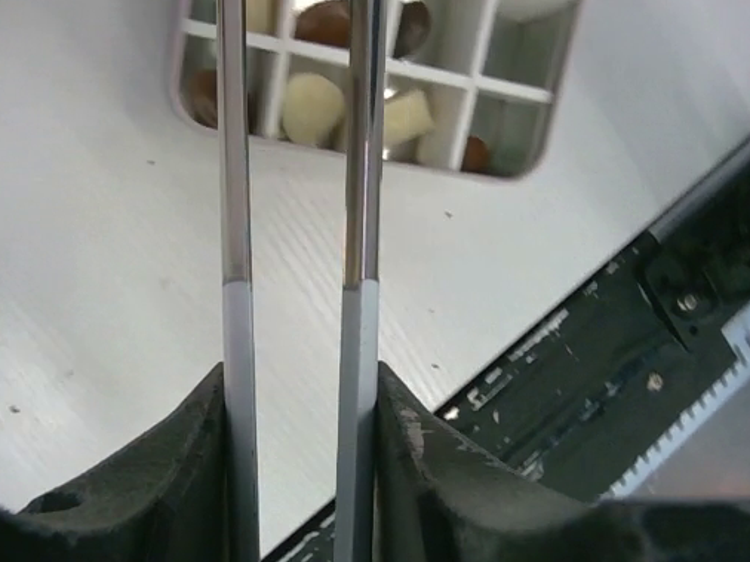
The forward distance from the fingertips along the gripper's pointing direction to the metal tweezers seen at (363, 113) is 1.7 cm.
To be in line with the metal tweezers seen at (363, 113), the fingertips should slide 1.1 cm right.
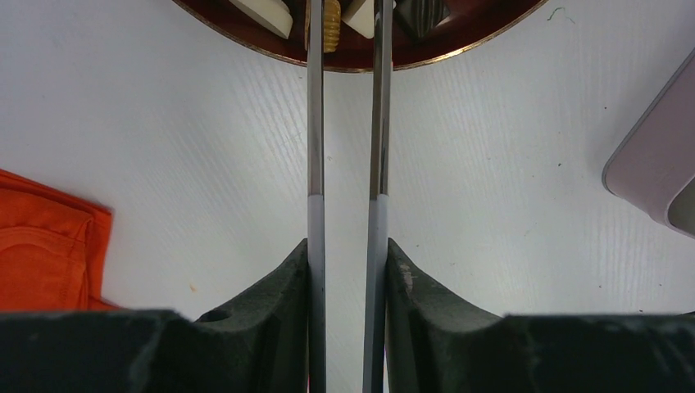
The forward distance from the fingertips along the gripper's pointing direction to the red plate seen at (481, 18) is 13.0 cm.
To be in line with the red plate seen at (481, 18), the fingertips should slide 7.7 cm right.
